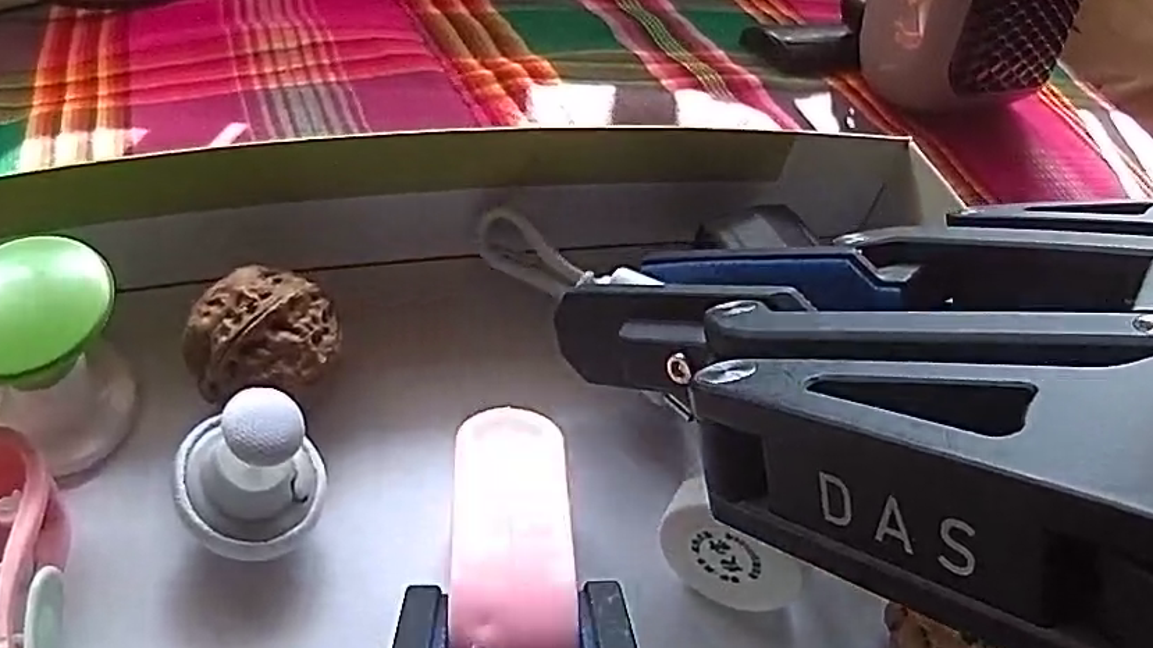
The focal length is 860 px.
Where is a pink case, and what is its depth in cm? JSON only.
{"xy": [511, 566], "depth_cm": 11.2}
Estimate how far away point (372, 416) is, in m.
0.161
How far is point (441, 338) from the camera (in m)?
0.175
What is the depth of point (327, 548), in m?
0.143
